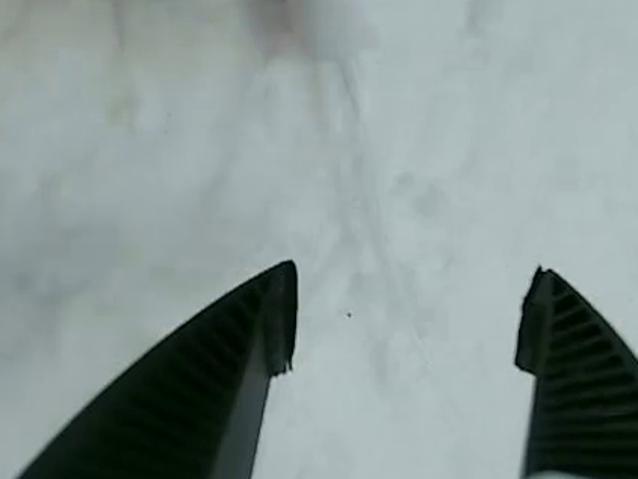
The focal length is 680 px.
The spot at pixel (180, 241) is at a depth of 0.198 m.
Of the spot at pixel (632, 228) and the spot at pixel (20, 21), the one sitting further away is the spot at pixel (632, 228).
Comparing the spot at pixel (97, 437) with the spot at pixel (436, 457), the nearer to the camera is the spot at pixel (97, 437).
